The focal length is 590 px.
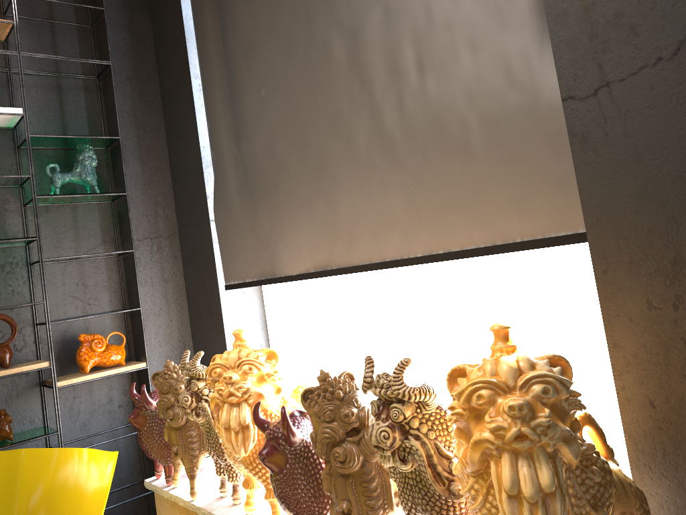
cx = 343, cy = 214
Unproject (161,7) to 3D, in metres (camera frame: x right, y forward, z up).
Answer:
(-1.13, 3.71, 1.29)

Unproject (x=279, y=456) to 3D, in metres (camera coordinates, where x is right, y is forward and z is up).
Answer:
(-0.18, 1.71, -0.70)

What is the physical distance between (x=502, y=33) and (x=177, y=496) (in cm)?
211

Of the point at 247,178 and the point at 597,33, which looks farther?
the point at 247,178

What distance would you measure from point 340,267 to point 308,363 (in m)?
1.86

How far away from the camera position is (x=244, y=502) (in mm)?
2193

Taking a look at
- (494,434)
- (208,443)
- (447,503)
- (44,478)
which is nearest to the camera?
(494,434)

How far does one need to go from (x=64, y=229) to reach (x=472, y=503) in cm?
301

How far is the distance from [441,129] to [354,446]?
107 cm

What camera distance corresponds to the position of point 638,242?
135cm

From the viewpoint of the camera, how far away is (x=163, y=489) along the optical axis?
2.47m

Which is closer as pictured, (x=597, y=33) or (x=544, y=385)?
(x=544, y=385)

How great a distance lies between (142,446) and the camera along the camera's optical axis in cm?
253

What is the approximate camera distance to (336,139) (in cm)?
249

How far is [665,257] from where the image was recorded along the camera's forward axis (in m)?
1.31

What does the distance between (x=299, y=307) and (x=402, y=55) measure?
8.00 feet

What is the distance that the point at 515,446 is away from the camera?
41.9 inches

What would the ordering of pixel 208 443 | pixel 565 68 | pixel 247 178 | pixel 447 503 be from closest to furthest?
pixel 447 503
pixel 565 68
pixel 208 443
pixel 247 178

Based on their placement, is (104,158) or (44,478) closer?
(44,478)

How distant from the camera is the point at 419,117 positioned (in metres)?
2.12

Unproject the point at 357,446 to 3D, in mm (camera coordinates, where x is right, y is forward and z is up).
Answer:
(38, 1543, -603)

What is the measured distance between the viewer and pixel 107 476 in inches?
87.8

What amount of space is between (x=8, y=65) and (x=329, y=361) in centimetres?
279
